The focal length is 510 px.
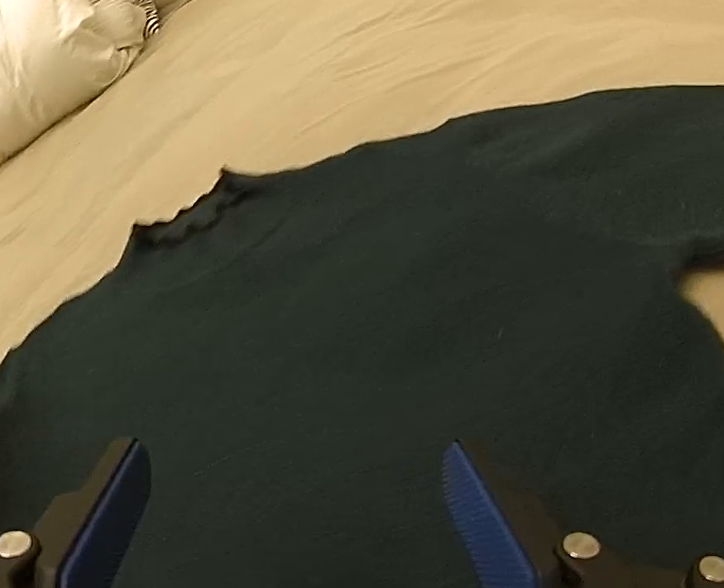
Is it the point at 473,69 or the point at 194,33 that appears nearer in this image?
the point at 473,69

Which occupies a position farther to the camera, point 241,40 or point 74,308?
point 241,40

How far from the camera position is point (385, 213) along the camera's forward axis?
26.0 centimetres

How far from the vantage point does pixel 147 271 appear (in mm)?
325

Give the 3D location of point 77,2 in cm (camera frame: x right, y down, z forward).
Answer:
(-60.1, -65.6, 85.3)

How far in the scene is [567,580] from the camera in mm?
69

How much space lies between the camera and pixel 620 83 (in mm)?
276

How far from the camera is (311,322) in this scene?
0.24m

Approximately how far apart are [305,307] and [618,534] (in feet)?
0.56

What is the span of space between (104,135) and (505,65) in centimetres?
61.8

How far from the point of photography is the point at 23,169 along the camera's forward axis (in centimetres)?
85.3

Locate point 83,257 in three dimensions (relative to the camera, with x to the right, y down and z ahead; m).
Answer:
(-0.256, -0.035, 0.419)

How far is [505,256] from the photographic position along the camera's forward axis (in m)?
0.21

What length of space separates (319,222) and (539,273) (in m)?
0.13

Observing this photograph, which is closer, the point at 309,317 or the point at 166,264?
the point at 309,317

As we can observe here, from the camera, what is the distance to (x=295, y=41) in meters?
0.57

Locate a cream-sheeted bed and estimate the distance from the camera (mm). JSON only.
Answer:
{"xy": [458, 10], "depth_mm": 443}

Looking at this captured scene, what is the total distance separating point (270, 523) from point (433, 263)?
0.13 meters
